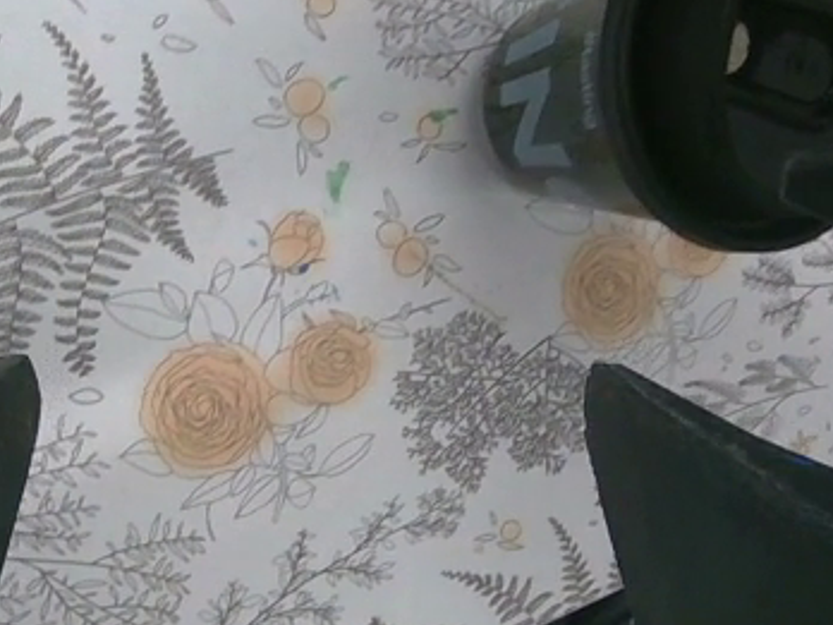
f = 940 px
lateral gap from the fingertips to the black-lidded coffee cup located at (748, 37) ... Right by 10 cm.
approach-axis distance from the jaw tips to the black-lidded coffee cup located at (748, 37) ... 10 cm.
